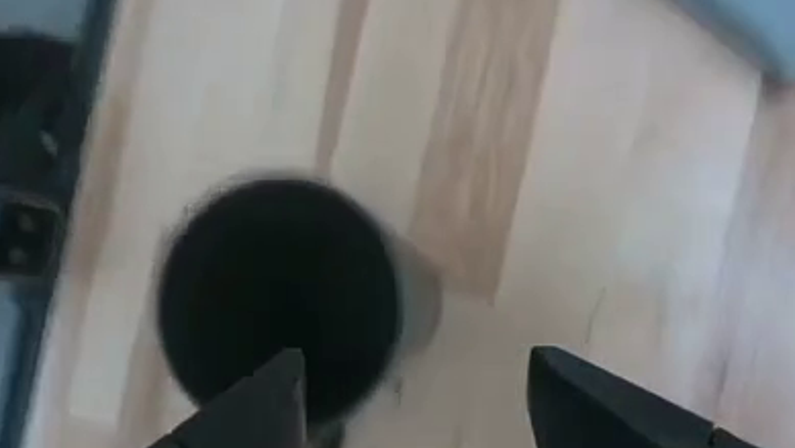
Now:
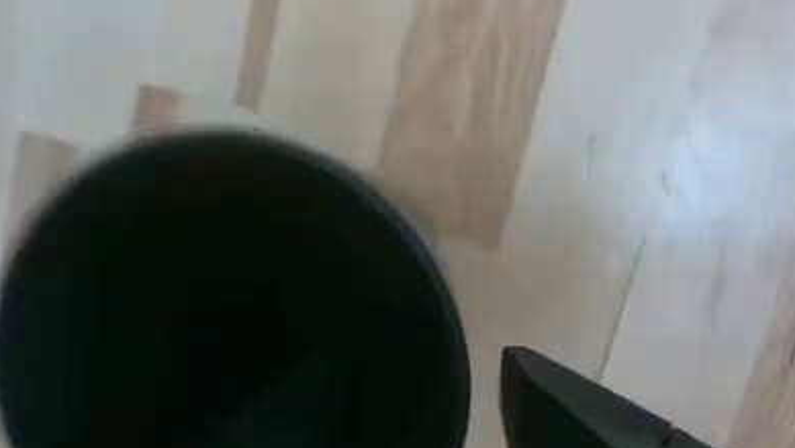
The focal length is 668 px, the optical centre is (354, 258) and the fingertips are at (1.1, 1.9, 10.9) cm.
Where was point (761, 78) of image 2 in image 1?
[674, 173]
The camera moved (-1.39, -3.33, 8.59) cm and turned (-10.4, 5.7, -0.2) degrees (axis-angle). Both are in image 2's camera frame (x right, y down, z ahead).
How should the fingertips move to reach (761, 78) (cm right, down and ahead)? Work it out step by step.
Match in image 1: (674, 173)
Lens distortion: small
Corrected for the turn = (674, 173) rotated by (10.4, -5.7, 0.2) degrees = (607, 53)
Shift in x = 607 − 761 = -154 px
Pixels from centre = 607 − 354 = 253 px
Depth = (focal length × move right − pixels from centre × move ahead) ÷ shift = (668 × (-1.39) − 253 × 8.59) ÷ (-154) = (-928.52 − 2173.27) ÷ (-154) = -3101.79 ÷ (-154) = 20.1 cm
Right of the camera ≈ 12.4 cm
Down from the camera ≈ -5.5 cm
From the fingertips = (right, down, depth) − fingertips = (12.4, -5.5, 20.1) − (1.1, 1.9, 10.9) = (11.3, -7.4, 9.2) cm
Between the fingers? no
